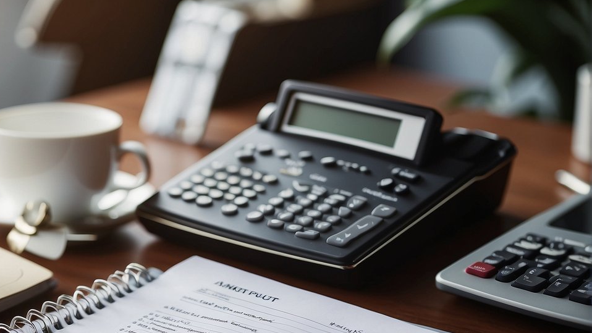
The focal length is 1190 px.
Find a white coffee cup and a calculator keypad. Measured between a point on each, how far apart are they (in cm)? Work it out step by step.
White coffee cup: at (52, 155), depth: about 78.6 cm
Calculator keypad: at (292, 198), depth: about 78.6 cm
Gap in the image plane: about 16.1 cm
Depth gap = 78.6 - 78.6 = 0.0 cm
Distance = sqrt(gap in the image plane^2 + depth gap^2) = sqrt(16.1^2 + 0.0^2) = 16.1 cm
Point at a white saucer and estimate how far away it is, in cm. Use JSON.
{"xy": [5, 213], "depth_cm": 82.6}
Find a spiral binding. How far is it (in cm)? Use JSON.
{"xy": [42, 321], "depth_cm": 68.2}
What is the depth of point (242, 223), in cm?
77.1
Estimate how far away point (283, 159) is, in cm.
83.2
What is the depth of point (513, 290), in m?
0.710
